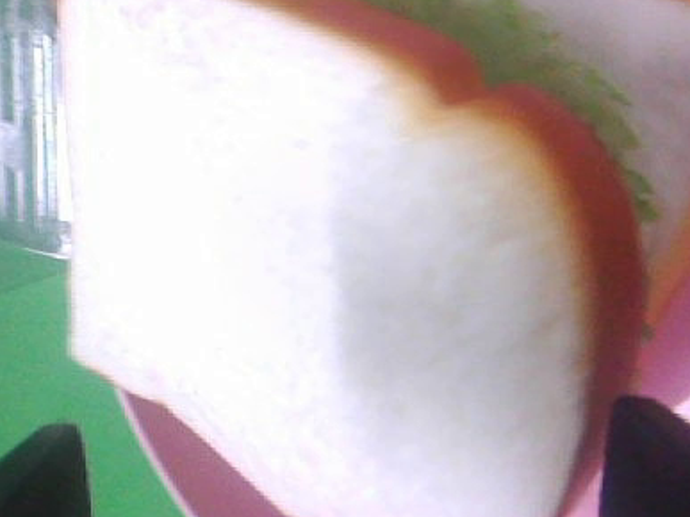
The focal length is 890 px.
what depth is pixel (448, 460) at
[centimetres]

14.9 cm

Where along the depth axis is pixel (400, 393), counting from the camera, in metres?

0.151 m

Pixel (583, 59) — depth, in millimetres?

151 mm

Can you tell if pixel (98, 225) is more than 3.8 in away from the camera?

yes

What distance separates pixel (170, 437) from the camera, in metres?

0.233 m

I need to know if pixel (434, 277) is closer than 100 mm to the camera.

no

